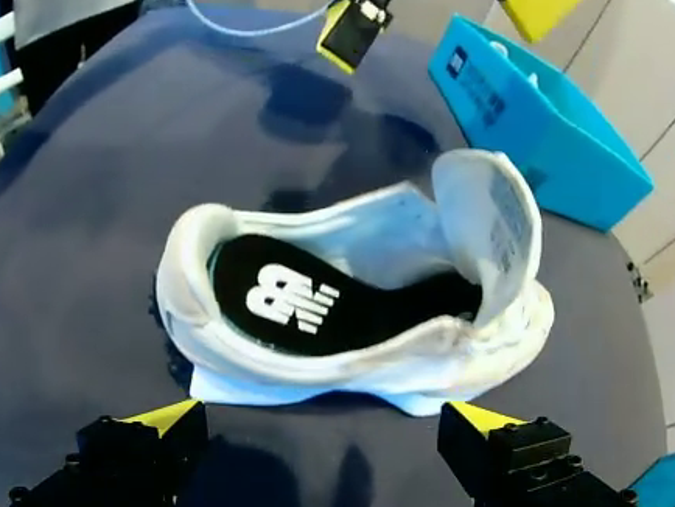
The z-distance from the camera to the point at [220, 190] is 27.8 centimetres.
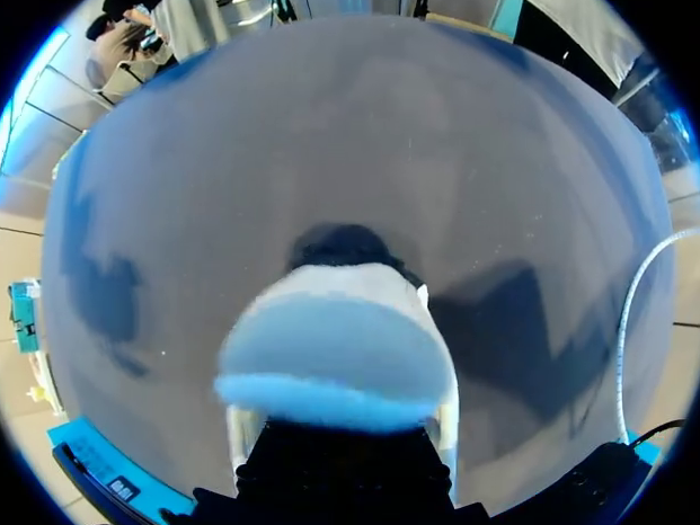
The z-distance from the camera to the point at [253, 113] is 16.9 centimetres.
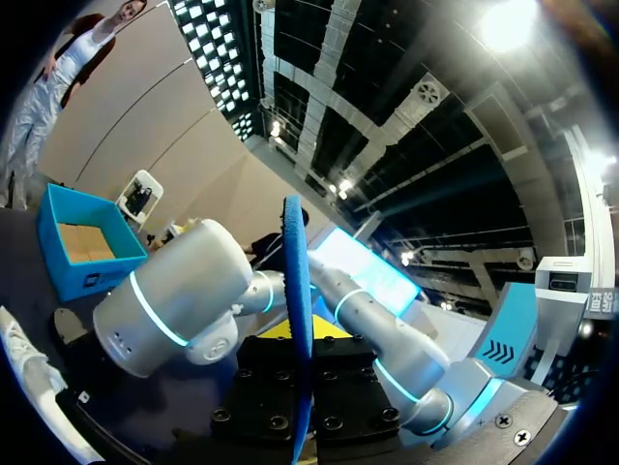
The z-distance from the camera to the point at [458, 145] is 339.0 centimetres.
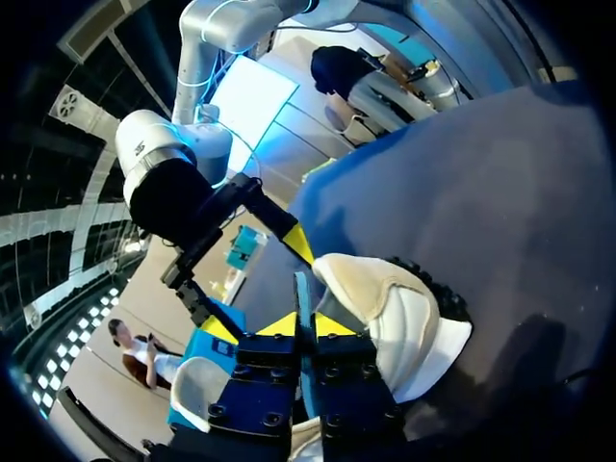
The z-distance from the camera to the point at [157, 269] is 209.6 centimetres.
